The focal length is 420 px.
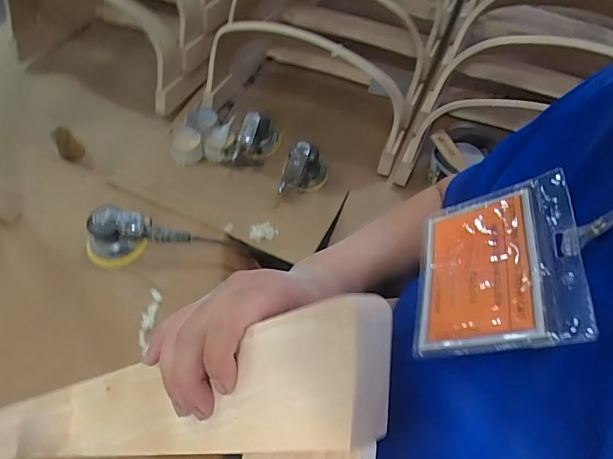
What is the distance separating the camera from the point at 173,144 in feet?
3.499

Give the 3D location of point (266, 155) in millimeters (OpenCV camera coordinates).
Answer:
(-101, -185, 1041)

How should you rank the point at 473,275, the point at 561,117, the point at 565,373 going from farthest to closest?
the point at 561,117 → the point at 473,275 → the point at 565,373

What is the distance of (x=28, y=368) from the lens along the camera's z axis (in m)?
0.708

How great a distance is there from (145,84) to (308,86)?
0.595 m

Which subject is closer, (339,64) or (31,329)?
(31,329)

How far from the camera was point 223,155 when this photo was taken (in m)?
1.018

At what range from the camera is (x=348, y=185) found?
3.370 feet

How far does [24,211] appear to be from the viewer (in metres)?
0.908

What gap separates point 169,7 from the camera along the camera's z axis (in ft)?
3.749

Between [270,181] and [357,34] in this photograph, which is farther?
[357,34]

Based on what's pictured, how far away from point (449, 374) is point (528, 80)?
3.449 ft

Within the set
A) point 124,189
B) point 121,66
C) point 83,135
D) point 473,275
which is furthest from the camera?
point 121,66

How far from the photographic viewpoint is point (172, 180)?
0.985 meters

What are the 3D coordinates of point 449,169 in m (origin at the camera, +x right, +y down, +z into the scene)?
(0.318, -0.133, 0.931)

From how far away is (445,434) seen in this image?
0.199 metres

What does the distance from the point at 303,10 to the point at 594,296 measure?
1.148 meters

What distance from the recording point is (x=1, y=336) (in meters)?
0.746

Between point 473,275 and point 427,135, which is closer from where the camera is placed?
point 473,275

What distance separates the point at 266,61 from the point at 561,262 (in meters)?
1.175

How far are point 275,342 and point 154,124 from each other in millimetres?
1039

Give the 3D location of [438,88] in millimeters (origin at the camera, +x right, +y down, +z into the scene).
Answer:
(296, -318, 941)

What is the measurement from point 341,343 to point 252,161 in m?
0.902
